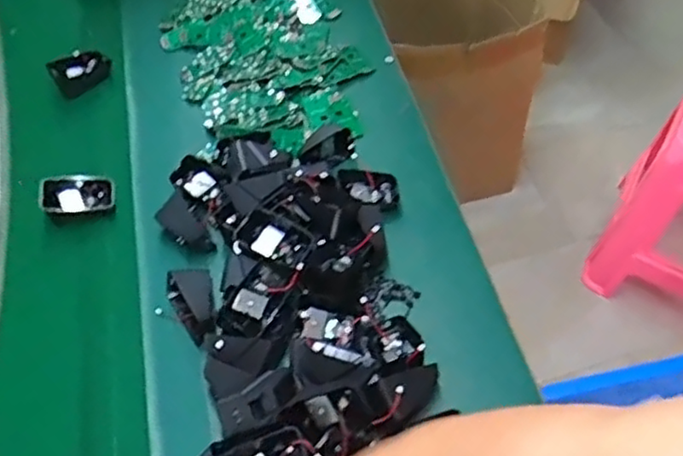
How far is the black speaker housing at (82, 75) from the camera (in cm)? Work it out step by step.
Edges: (55, 86), (108, 58)
True size ≈ 7.7 cm
Apparent size = √((108 - 55)² + (86 - 58)²) = 60 px
Focal length ≈ 650 px
Depth = focal length · true size / apparent size = 650 · 7.7 / 60 = 83.4 cm
